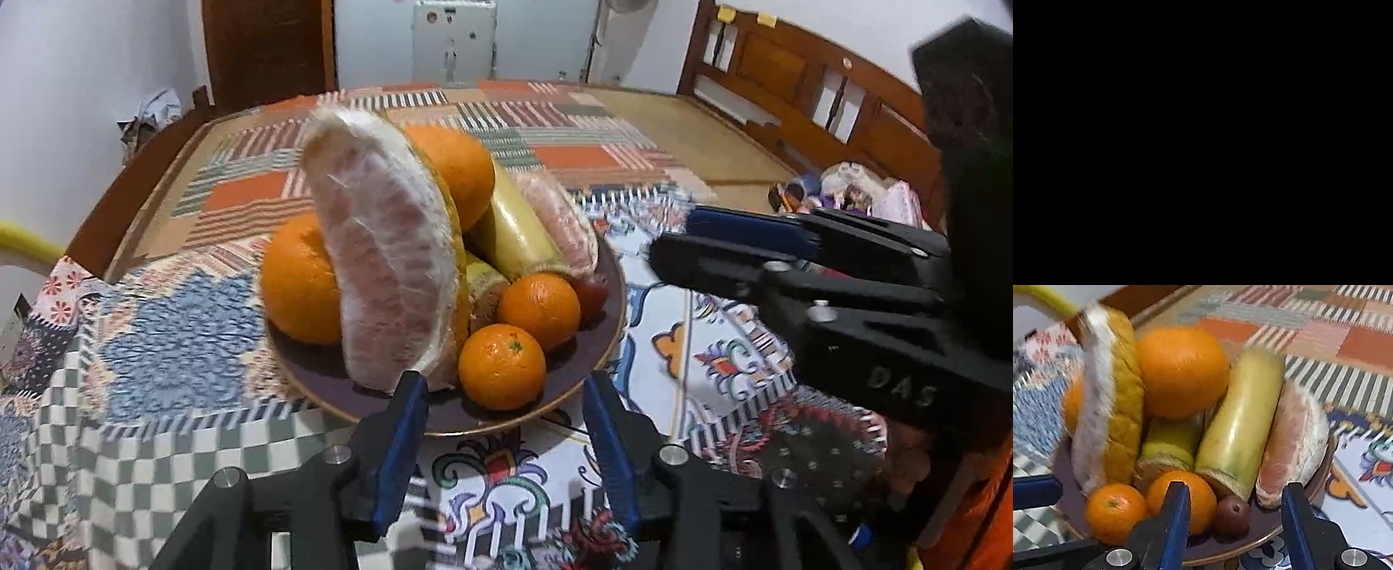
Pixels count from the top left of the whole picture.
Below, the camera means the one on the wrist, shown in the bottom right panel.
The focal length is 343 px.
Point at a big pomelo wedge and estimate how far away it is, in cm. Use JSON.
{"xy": [1107, 403], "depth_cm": 16.5}
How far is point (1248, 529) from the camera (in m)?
0.172
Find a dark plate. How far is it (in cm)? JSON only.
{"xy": [1242, 545], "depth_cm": 15.6}
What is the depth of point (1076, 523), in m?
0.174
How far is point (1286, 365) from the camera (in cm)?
67.6
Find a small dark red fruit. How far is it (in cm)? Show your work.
Position in the image: (1233, 513)
Edge pixels: (1215, 514), (1250, 519)
Apparent size = sqrt((1250 - 1215)**2 + (519 - 514)**2) = 35 px
Actual size ~ 1.8 cm
Distance from the camera = focal length * actual size / apparent size = 343 * 1.8 / 35 = 17.6 cm
